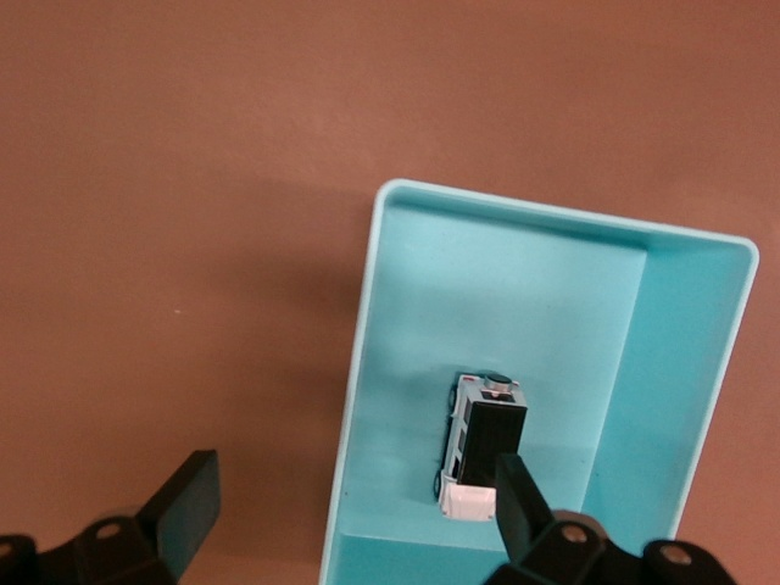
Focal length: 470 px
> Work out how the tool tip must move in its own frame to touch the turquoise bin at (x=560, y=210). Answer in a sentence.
Using the gripper's own axes, the move from the fingertips to the turquoise bin at (x=560, y=210) is 10.9 cm to the right, 9.5 cm up and 12.1 cm forward.
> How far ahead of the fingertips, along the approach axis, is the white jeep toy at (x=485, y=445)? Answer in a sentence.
To be level with the white jeep toy at (x=485, y=445), the gripper must still advance 18.3 cm.
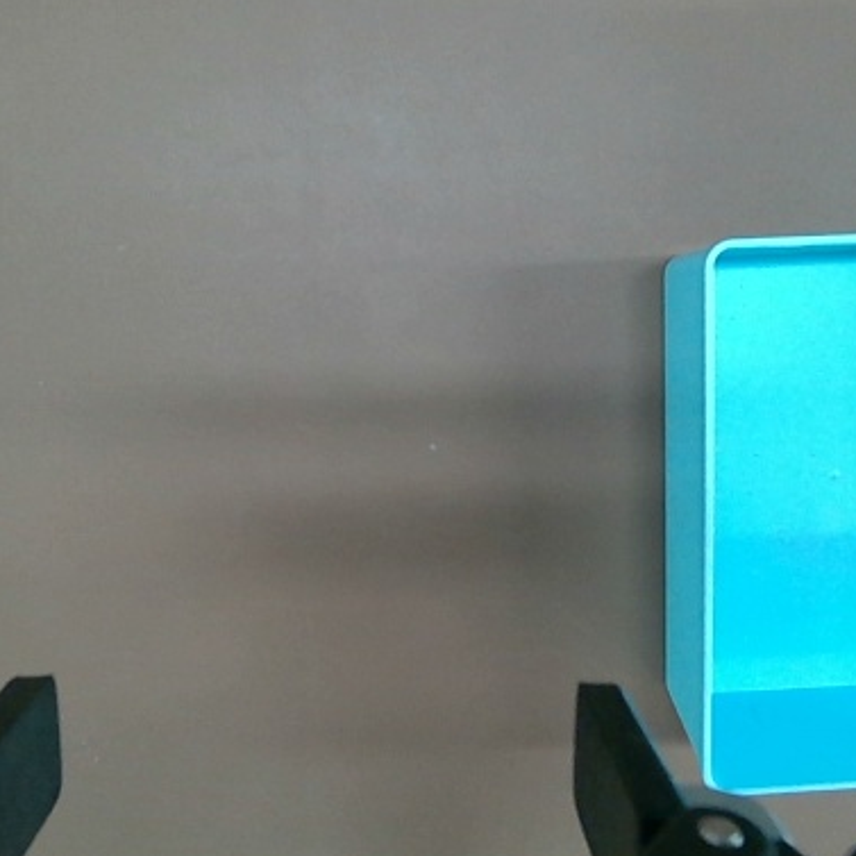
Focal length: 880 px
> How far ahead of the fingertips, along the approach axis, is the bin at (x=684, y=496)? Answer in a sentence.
To be level with the bin at (x=684, y=496), the gripper must still advance 36.5 cm.
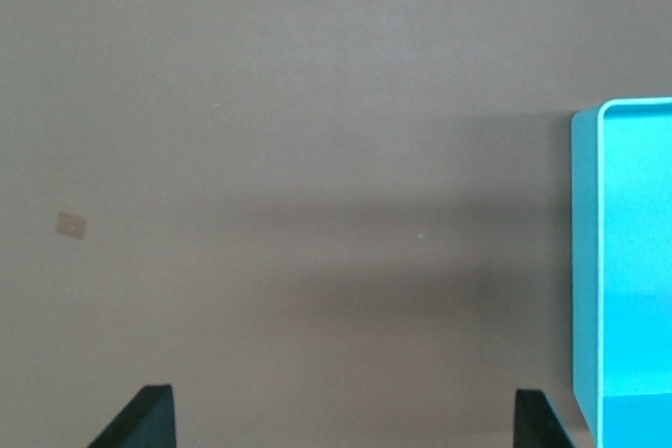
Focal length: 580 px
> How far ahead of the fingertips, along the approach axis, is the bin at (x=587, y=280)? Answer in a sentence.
To be level with the bin at (x=587, y=280), the gripper must still advance 35.8 cm.
